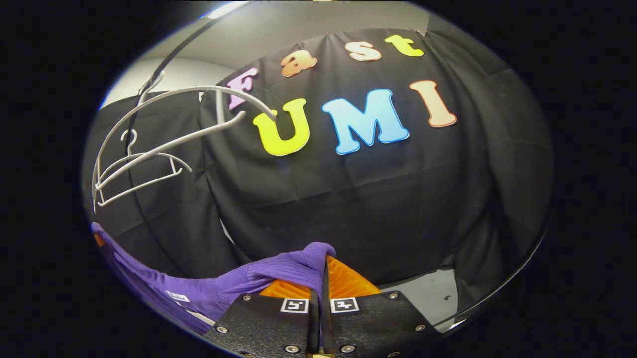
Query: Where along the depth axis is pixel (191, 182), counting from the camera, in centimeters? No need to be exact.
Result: Approximately 77 centimeters
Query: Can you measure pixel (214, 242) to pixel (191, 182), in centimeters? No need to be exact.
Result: Approximately 46 centimeters
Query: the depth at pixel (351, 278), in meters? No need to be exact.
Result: Approximately 0.09 meters
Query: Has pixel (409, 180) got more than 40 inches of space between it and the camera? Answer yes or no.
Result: No
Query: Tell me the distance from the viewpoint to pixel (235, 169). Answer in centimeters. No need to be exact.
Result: Approximately 82 centimeters
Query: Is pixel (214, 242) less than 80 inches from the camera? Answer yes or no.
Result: Yes
